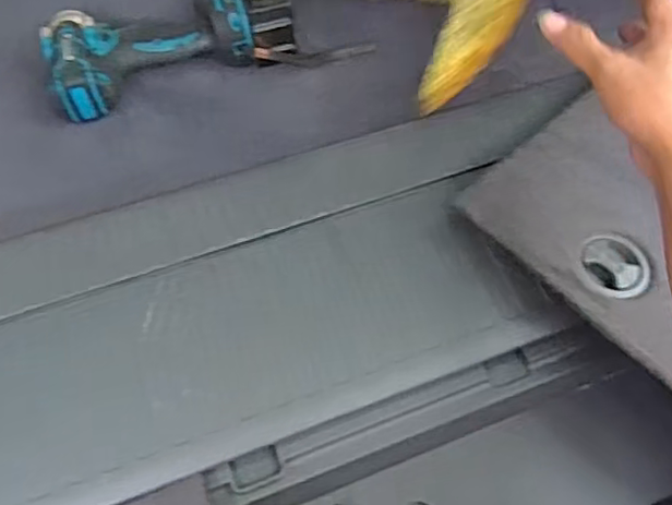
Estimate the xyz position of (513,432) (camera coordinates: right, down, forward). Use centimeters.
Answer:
(14.3, 14.2, 56.6)

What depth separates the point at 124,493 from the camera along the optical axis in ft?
1.642

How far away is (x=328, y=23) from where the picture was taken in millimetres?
703

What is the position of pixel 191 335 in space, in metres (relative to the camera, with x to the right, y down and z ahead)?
(-0.113, 0.063, 0.545)

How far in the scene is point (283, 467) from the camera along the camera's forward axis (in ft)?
1.726

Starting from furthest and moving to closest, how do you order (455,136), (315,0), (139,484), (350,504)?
(315,0) > (455,136) > (350,504) > (139,484)

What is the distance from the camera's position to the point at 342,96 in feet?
2.255

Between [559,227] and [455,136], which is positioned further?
[455,136]

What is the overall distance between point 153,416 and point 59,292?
0.459 feet

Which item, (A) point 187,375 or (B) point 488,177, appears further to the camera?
(B) point 488,177

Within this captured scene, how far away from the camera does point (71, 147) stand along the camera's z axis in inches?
25.53

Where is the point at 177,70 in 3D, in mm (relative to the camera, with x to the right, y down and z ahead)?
(-160, -185, 676)

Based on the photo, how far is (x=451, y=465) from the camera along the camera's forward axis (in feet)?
1.867

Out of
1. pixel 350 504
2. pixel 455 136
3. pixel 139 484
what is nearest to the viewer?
pixel 139 484

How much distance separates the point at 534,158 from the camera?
1.984ft

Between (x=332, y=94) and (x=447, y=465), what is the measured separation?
365mm

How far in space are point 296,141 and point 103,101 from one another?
19.2 centimetres

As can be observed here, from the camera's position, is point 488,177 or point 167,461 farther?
point 488,177

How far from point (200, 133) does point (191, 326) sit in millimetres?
223

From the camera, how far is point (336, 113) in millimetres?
691

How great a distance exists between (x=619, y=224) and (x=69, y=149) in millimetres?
496

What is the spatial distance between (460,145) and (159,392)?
346mm

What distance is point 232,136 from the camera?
0.688m
